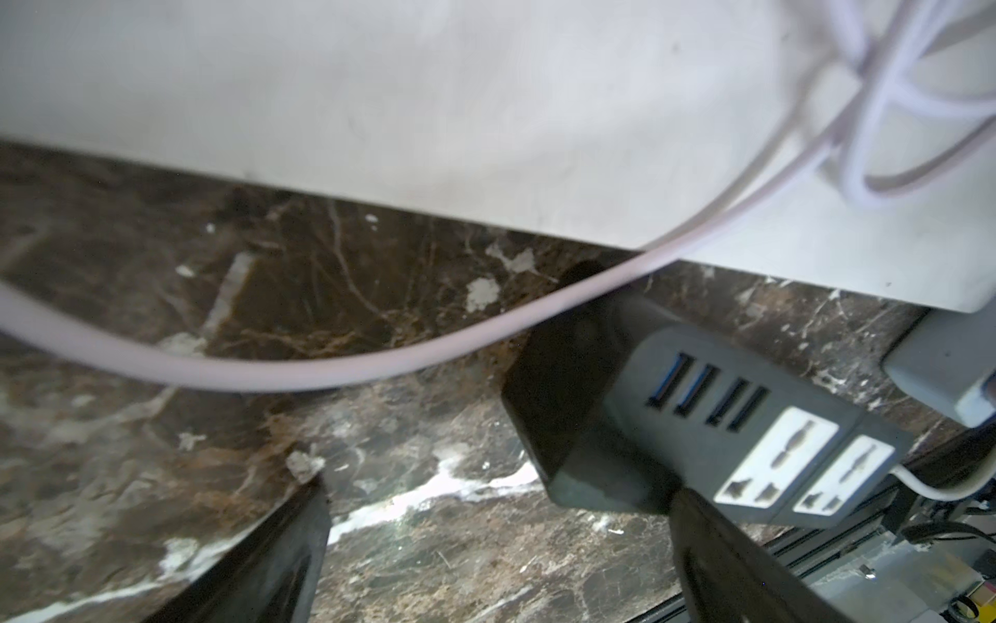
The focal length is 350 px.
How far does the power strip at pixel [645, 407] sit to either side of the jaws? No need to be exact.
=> 32 millimetres right, more or less.
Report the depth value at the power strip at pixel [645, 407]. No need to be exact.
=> About 74 millimetres from the camera.
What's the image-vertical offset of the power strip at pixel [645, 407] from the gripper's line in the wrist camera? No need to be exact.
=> It's 37 millimetres up.
